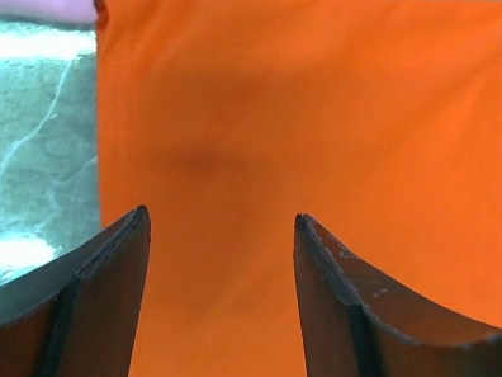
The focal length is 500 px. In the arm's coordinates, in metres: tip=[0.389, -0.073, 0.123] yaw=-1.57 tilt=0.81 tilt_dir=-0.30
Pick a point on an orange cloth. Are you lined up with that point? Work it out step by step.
Orange cloth: at (463, 138)
Spot straight below the gripper: (168, 176)
Error right in the picture ≈ 0.176 m
Error up in the picture ≈ 0.018 m
Picture right, in the arm's axes = (cos(yaw), sin(yaw)) = (cos(-1.57), sin(-1.57)) = (0.001, -1.000)
Picture up, in the arm's axes = (-sin(yaw), cos(yaw)) = (1.000, 0.001)
Move = error right × picture right + error up × picture up = 0.176 × (0.001, -1.000) + 0.018 × (1.000, 0.001) = (0.018, -0.176) m
New position = tip + move = (0.389, -0.073) + (0.018, -0.176) = (0.407, -0.249) m
Length of the move = √(0.018² + (-0.176)²) = 0.177 m
Lined up (within 0.02 m)? 0.177 ≥ 0.02, so no
